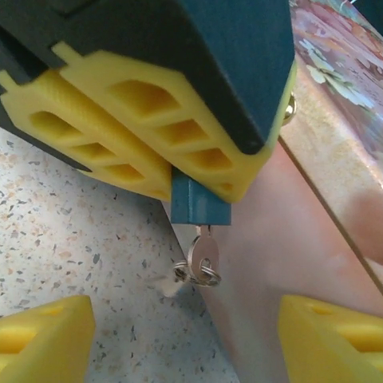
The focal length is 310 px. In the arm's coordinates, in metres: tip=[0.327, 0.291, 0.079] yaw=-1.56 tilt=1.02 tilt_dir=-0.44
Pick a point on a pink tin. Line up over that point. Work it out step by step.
Pink tin: at (339, 167)
Going straight down, the gripper lands at: (99, 318)
Error right in the picture ≈ 0.017 m
Error up in the picture ≈ 0.034 m
Picture right, in the arm's axes = (cos(yaw), sin(yaw)) = (cos(-1.56), sin(-1.56)) = (0.011, -1.000)
Picture up, in the arm's axes = (-sin(yaw), cos(yaw)) = (1.000, 0.011)
Move = error right × picture right + error up × picture up = 0.017 × (0.011, -1.000) + 0.034 × (1.000, 0.011) = (0.034, -0.017) m
Goal = tip + move = (0.327, 0.291) + (0.034, -0.017) = (0.361, 0.274) m
Length of the move = √(0.034² + (-0.017)²) = 0.038 m
Lined up to begin with (within 0.02 m)? 0.038 ≥ 0.02, so no
